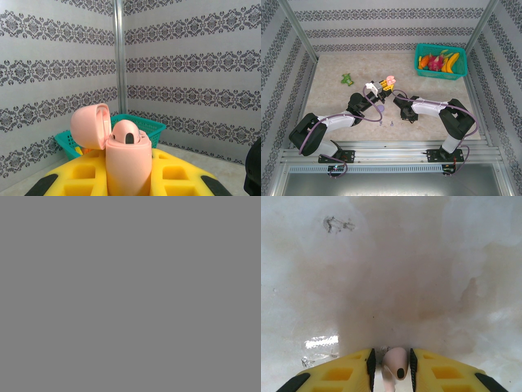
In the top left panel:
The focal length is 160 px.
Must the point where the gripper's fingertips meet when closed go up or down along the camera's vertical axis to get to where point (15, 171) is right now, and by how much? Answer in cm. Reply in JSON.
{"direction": "down", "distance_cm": 18.9}

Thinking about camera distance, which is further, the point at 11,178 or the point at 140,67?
the point at 140,67

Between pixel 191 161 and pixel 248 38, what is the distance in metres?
0.450

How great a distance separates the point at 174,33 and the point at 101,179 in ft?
2.255

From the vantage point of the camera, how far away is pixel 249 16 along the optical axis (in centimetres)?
50.3

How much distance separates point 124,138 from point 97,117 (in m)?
0.018

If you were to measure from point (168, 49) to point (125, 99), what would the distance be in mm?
334

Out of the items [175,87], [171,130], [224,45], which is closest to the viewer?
[224,45]

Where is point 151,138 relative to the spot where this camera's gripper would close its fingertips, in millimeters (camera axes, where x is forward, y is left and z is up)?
(472, -84, -101)

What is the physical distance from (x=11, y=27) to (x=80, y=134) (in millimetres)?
540

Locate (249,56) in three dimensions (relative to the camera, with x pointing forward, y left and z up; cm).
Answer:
(52.2, -40.0, 14.1)

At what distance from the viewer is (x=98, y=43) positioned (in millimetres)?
719

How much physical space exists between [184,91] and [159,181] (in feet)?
2.147

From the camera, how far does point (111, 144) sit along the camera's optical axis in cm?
6.4

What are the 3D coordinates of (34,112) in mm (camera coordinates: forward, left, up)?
(523, 305, -45)

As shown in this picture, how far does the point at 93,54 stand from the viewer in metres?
0.700

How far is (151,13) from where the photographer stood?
68.8 cm

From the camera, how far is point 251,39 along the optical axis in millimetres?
510

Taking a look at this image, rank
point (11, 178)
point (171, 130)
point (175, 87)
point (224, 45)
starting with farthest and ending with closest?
1. point (171, 130)
2. point (175, 87)
3. point (224, 45)
4. point (11, 178)

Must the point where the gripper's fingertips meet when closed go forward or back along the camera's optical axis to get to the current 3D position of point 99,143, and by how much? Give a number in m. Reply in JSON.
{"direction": "back", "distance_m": 0.025}

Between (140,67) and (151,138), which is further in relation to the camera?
(140,67)

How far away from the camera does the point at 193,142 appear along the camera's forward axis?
692 millimetres

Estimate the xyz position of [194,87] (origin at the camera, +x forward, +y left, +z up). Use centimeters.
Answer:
(64.7, -26.9, 4.6)

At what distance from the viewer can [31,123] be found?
517 mm

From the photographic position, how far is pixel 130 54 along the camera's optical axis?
0.794 m

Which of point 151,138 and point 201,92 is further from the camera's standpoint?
point 201,92

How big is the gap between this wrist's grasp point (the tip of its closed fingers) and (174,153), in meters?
0.577
